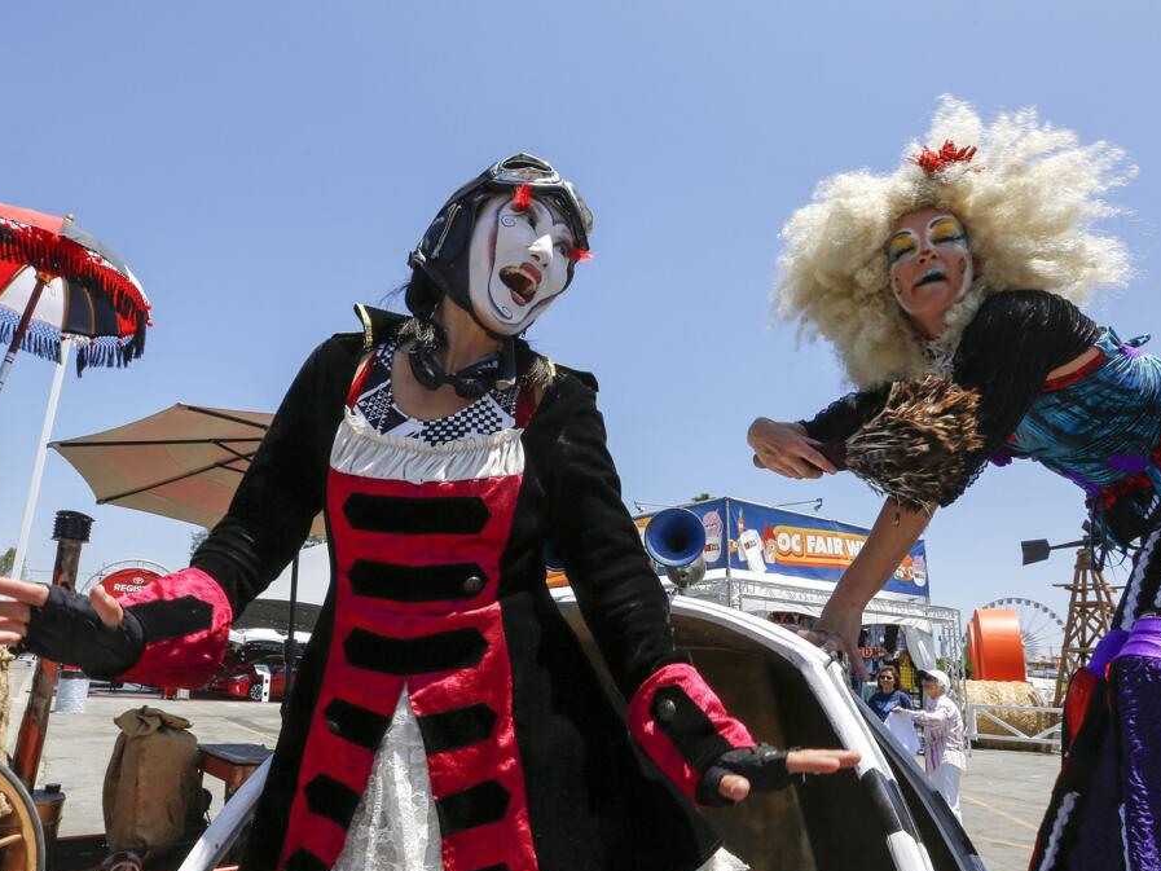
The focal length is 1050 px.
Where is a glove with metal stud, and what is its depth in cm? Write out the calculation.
Pixel: (104, 641)
Edge pixels: (23, 641), (210, 621)
Size in the image = √((210 - 23)² + (641 - 621)²) = 188 px
Actual size ≈ 21.8 cm
Depth = focal length · actual size / size in the image = 1050 · 21.8 / 188 = 121.8 cm
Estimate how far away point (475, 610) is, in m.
1.383
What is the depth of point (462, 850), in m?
1.286
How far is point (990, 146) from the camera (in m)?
1.668
